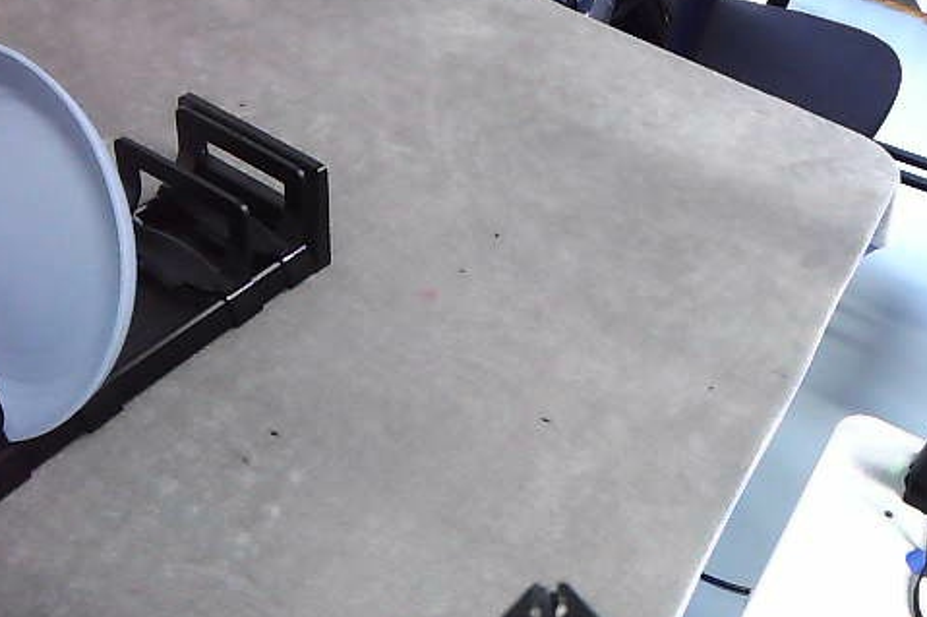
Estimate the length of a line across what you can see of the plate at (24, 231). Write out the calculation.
Real size: about 18.5 cm
Opposite edges: (25, 58), (25, 438)
Size in the image = 438 - 58 = 380 px
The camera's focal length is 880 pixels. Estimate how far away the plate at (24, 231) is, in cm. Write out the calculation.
Distance from the camera = focal length * real size / size in the image = 880 * 18.5 / 380 = 42.8 cm
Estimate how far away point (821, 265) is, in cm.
71.3
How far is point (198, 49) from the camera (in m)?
0.761
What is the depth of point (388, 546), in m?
0.479
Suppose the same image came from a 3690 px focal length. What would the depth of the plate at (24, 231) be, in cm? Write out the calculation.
Distance from the camera = focal length * real size / size in the image = 3690 * 18.5 / 380 = 179.6 cm
